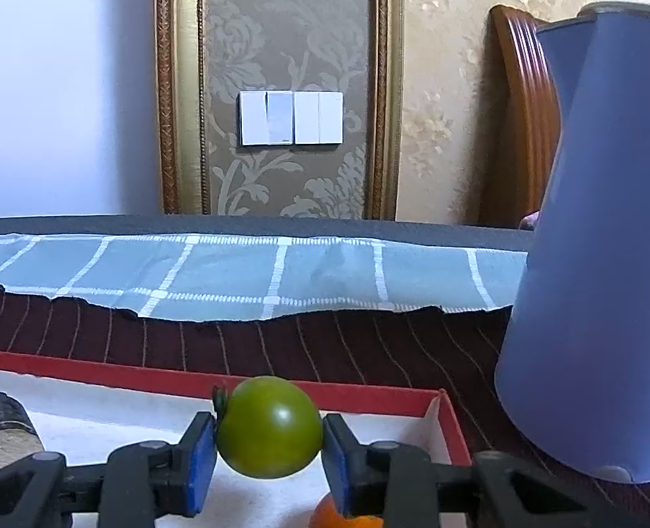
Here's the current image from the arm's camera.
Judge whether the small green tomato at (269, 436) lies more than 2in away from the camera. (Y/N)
Y

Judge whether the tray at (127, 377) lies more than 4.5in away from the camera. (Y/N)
Y

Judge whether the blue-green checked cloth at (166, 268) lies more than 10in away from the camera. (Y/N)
Y

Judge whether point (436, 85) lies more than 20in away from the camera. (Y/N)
Y

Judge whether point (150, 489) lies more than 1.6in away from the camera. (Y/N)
Y

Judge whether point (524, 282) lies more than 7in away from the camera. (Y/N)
Y

